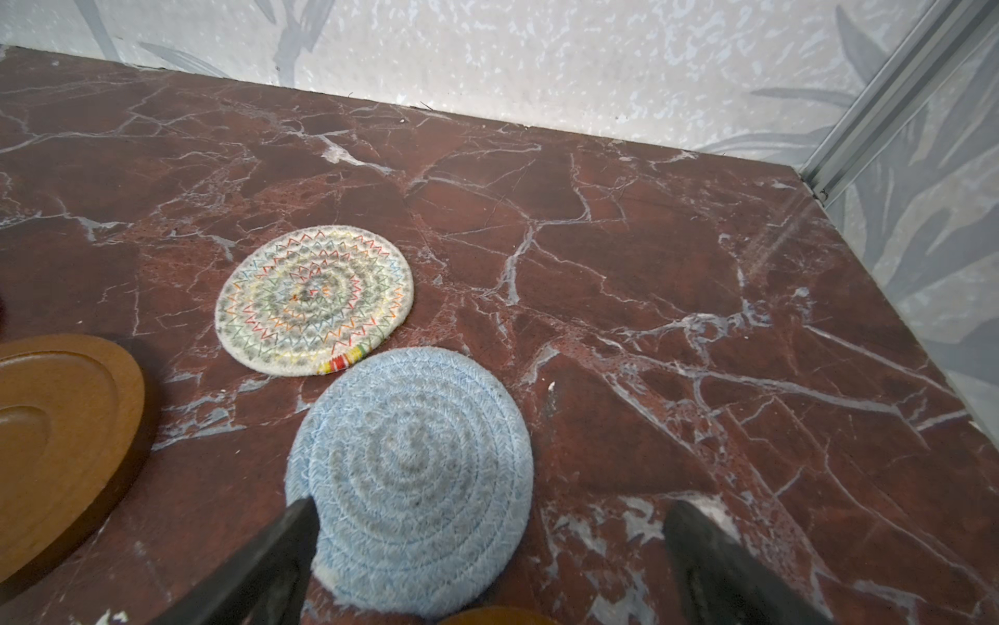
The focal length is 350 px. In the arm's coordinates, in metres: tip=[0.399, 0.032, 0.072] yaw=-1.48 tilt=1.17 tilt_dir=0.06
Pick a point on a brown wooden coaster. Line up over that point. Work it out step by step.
Brown wooden coaster: pixel (78, 420)
Going straight down, the gripper lands at: (478, 552)
Offset right in the picture ≈ -0.175 m
Offset up in the picture ≈ 0.041 m
Picture right, in the arm's axes = (cos(yaw), sin(yaw)) = (cos(-1.48), sin(-1.48)) = (0.091, -0.996)
Picture up, in the arm's axes = (-sin(yaw), cos(yaw)) = (0.996, 0.091)
Move = offset right · picture right + offset up · picture up = -0.175 · (0.091, -0.996) + 0.041 · (0.996, 0.091) = (0.025, 0.178) m
New position = tip + move = (0.399, 0.032) + (0.025, 0.178) = (0.424, 0.210) m
Length of the move = √(0.025² + 0.178²) = 0.180 m
Lined up before the move (within 0.02 m)? 0.180 ≥ 0.02, so no
